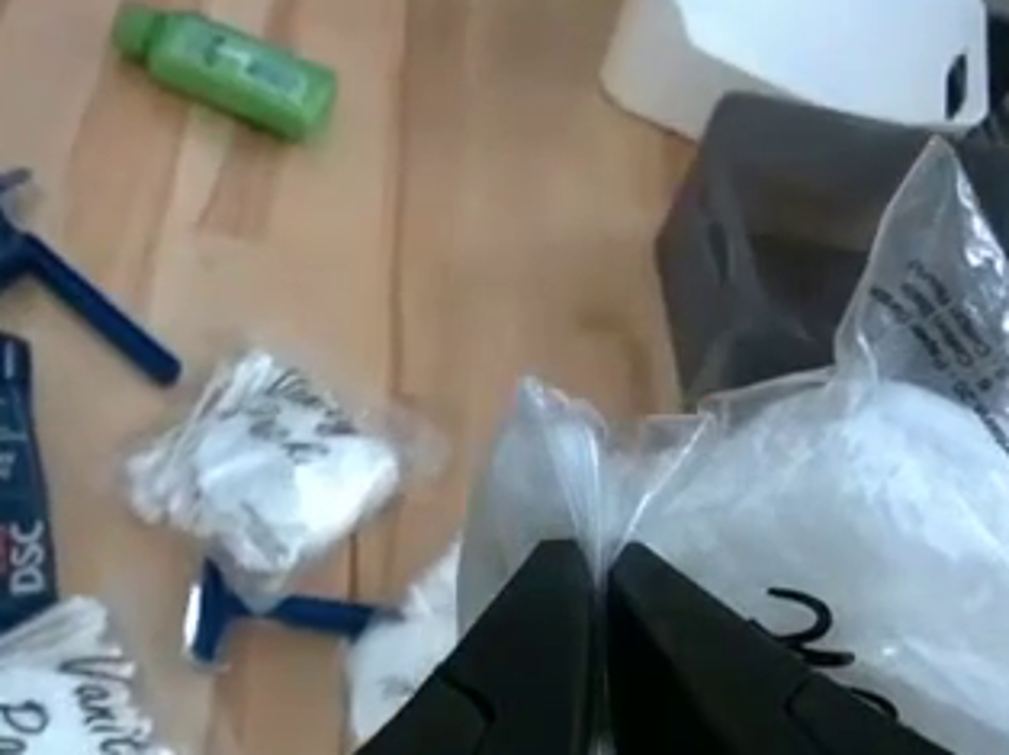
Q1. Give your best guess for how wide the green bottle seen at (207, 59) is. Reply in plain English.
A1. In reality, the green bottle seen at (207, 59) is 1.4 inches wide.

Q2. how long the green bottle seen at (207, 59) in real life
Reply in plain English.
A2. Physically, the green bottle seen at (207, 59) is about 4.1 inches in length.

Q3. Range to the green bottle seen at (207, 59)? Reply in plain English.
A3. The depth of the green bottle seen at (207, 59) is 18.2 inches.

